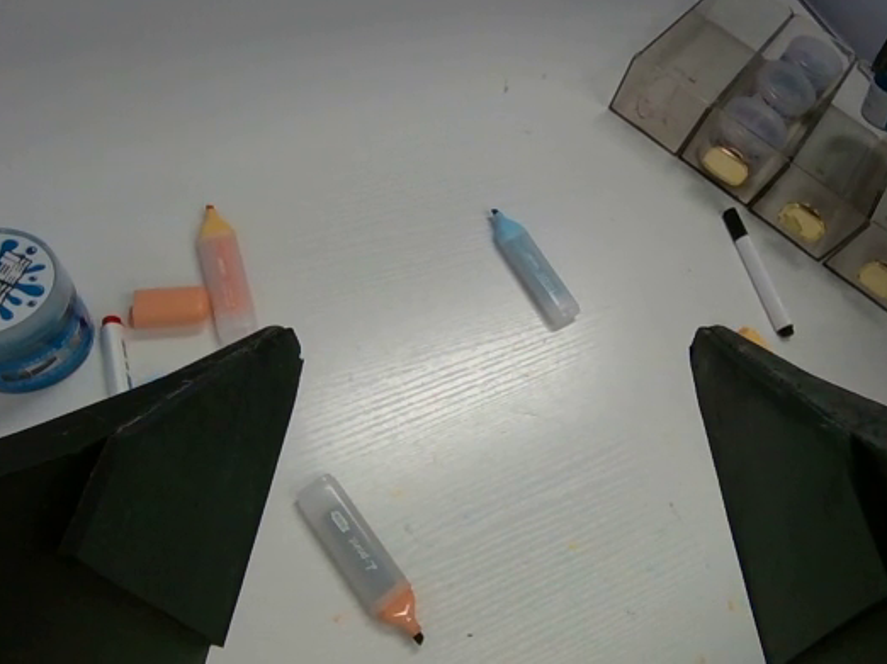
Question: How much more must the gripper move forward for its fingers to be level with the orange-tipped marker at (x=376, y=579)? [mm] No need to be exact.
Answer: 10 mm.

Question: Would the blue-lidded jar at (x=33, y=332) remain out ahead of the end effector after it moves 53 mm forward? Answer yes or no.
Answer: Yes.

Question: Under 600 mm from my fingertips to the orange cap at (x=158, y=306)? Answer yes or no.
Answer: Yes.

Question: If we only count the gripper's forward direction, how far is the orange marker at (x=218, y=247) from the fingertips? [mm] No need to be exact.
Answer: 193 mm.

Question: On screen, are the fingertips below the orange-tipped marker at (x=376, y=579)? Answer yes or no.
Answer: No.

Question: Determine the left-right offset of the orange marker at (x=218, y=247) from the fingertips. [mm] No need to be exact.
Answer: 185 mm to the left.

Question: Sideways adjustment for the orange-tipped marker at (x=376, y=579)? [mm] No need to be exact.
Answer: 70 mm to the left.

